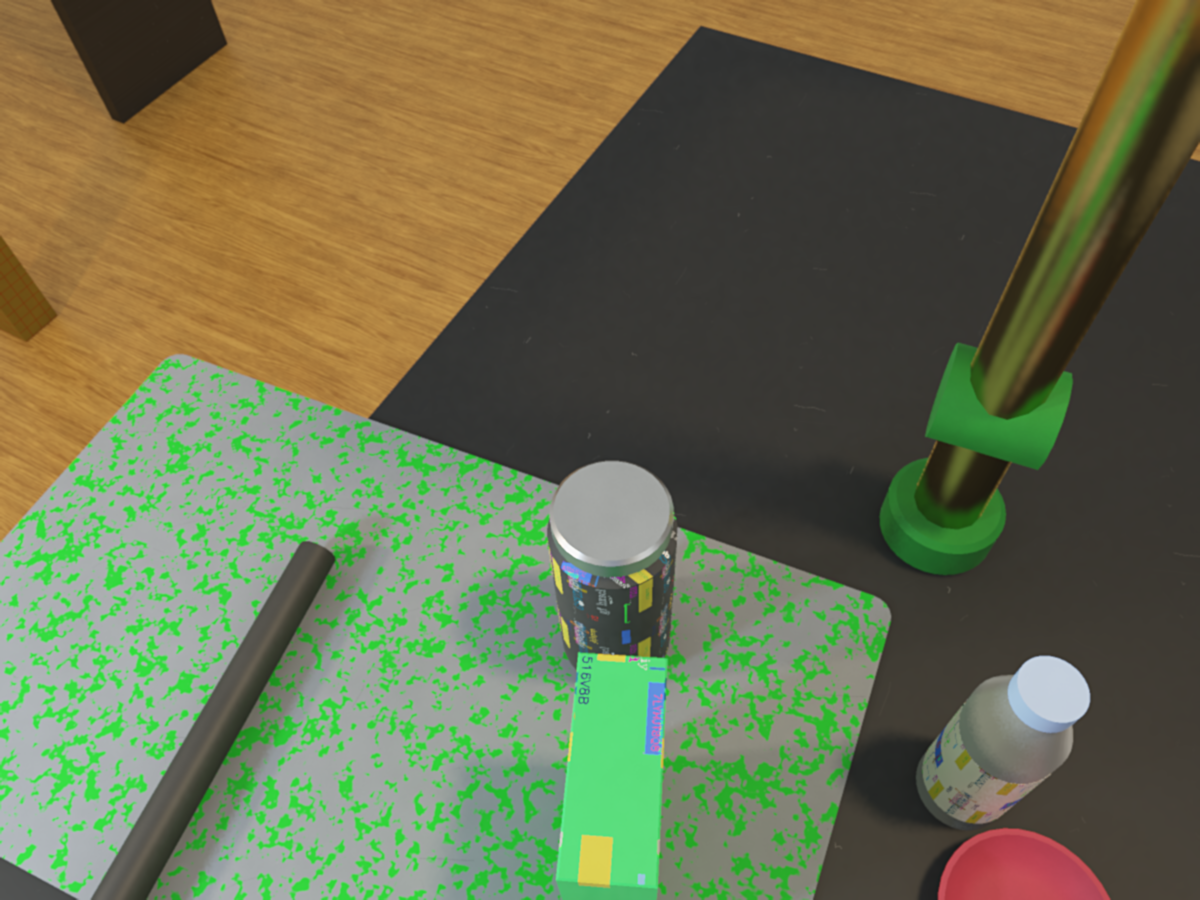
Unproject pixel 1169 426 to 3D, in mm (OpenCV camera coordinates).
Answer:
(399, -16, 671)

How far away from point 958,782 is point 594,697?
0.210 metres

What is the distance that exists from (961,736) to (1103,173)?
0.864 ft

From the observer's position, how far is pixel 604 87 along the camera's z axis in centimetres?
226.2

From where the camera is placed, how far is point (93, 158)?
2164 mm

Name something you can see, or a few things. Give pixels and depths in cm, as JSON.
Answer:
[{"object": "jar", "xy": [613, 560], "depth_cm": 44.8}]

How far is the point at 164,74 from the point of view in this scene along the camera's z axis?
2.277 m

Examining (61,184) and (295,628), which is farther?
(61,184)

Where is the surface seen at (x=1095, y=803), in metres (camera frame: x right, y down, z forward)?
(0.273, 0.195, 0.527)

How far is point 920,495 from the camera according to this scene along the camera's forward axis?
59.1 centimetres

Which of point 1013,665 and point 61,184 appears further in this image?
point 61,184

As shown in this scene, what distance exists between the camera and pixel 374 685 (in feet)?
1.890

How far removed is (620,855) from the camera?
36.2 cm

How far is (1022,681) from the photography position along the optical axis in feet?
1.372

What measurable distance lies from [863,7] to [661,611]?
235.1 centimetres

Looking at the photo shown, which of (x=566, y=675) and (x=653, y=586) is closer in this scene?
(x=653, y=586)

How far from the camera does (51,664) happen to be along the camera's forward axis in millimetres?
590

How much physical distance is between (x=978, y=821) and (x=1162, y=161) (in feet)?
1.111
